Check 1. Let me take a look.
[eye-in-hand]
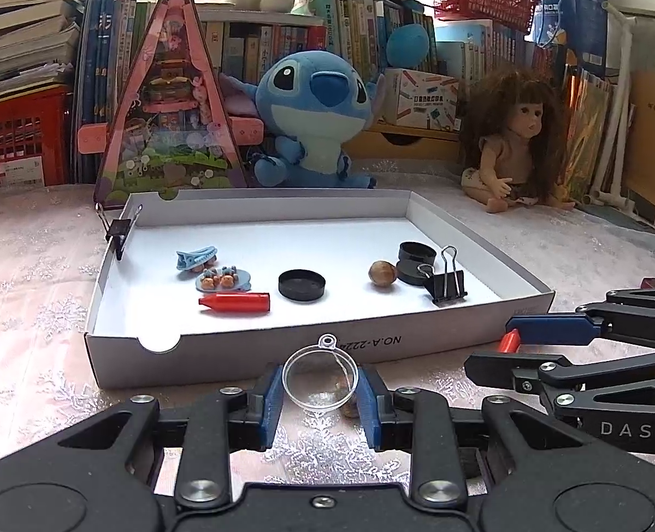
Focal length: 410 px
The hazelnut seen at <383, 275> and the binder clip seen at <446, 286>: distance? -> Around 0.049 m, point to point.
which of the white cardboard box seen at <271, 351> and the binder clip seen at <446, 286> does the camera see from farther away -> The binder clip is more distant.
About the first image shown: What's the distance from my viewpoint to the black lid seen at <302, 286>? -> About 0.290 m from the camera.
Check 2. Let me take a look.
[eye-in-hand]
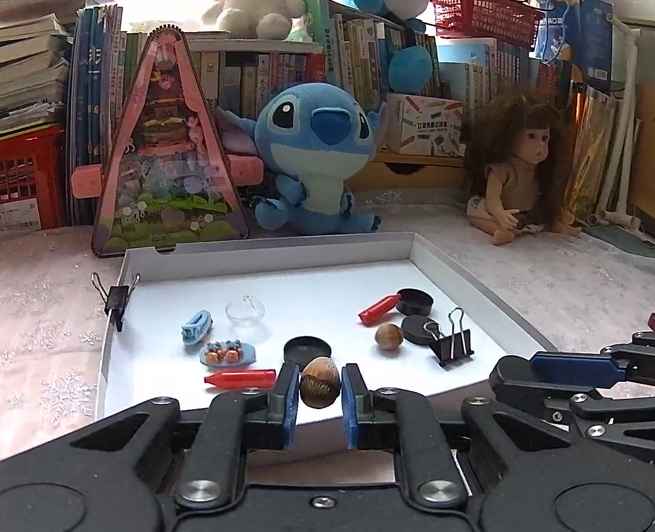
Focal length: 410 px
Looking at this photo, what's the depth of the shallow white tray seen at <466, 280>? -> Somewhere near 0.363 m.
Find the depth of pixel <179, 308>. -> Pixel <179, 308> sits about 0.321 m away.
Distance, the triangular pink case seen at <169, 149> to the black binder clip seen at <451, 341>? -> That's roughly 0.340 m.
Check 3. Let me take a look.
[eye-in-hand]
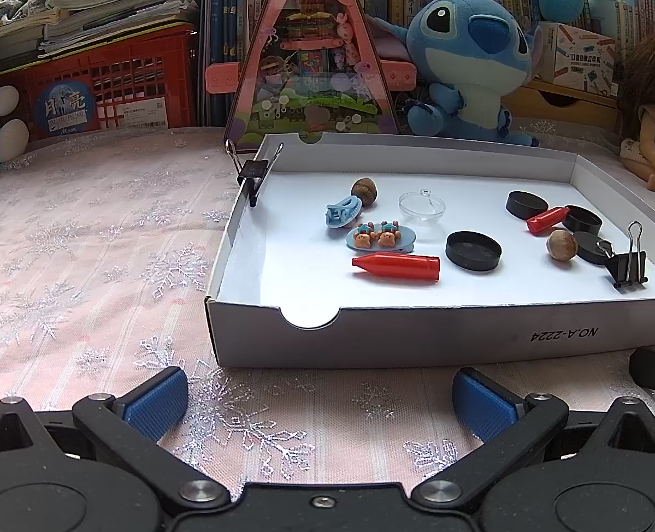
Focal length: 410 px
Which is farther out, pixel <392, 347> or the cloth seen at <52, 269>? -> The cloth seen at <52, 269> is deeper.
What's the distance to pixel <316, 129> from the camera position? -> Looks like 0.406 m.
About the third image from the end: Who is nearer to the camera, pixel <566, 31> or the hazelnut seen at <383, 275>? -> The hazelnut seen at <383, 275> sits closer.
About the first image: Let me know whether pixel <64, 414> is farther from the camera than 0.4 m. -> No
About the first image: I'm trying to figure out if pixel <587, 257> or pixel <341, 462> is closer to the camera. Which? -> Pixel <341, 462> is in front.
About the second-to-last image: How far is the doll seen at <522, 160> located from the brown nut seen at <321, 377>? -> Somewhere around 0.563 m.
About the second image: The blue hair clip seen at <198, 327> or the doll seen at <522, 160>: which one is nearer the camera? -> Should be the blue hair clip.
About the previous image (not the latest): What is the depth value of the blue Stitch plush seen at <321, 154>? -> Depth: 0.450 m.
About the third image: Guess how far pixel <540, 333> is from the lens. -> 0.150 m or so.
